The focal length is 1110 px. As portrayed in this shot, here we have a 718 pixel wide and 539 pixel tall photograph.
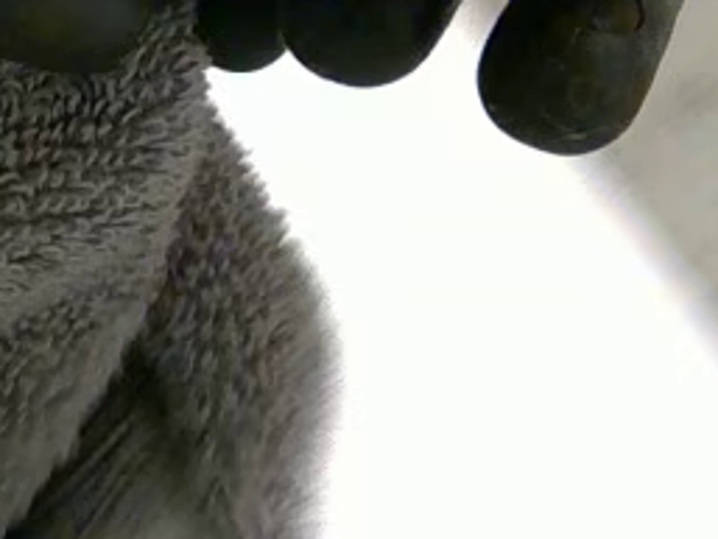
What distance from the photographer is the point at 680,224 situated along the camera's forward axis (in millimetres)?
650

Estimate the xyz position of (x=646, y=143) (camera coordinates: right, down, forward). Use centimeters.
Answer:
(16.2, -7.3, 64.6)

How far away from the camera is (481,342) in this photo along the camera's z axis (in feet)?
1.50

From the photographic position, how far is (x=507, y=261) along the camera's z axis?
1.699 feet

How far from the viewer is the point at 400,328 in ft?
1.38

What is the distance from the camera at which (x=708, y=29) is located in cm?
61.5

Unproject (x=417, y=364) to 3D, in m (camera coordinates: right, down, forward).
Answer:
(0.020, 0.034, 0.416)

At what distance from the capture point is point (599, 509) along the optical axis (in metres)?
0.45

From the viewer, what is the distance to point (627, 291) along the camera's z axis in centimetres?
59.8

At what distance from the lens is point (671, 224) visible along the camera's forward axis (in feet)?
2.14

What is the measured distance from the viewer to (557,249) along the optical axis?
56.5cm
